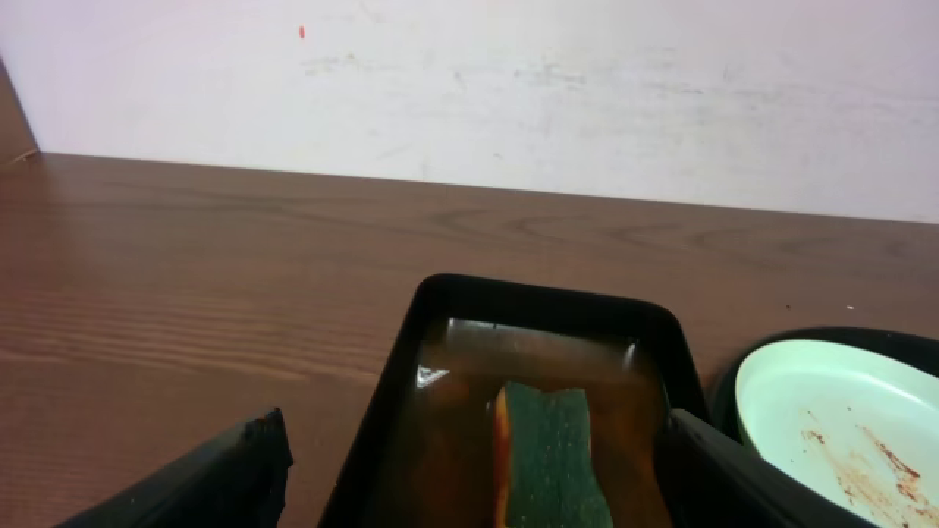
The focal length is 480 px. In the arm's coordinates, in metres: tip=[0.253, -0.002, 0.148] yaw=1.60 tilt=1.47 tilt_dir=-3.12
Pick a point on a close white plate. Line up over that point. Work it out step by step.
Close white plate: at (837, 404)
Going straight down, the gripper lands: below the image
Offset right in the image ≈ 0.262 m
Offset up in the image ≈ 0.162 m
Image right, in the arm's axes = (cos(yaw), sin(yaw)) = (cos(1.60), sin(1.60)) = (-0.029, 1.000)
Image up, in the arm's axes = (-sin(yaw), cos(yaw)) = (-1.000, -0.029)
Move = offset right × image right + offset up × image up = 0.262 × (-0.029, 1.000) + 0.162 × (-1.000, -0.029) = (-0.170, 0.257) m
Goal = tip + move = (0.253, -0.002) + (-0.170, 0.257) = (0.083, 0.255) m
Distance to move = √((-0.170)² + 0.257²) = 0.308 m
Lined up already (within 0.02 m)? 0.308 ≥ 0.02, so no
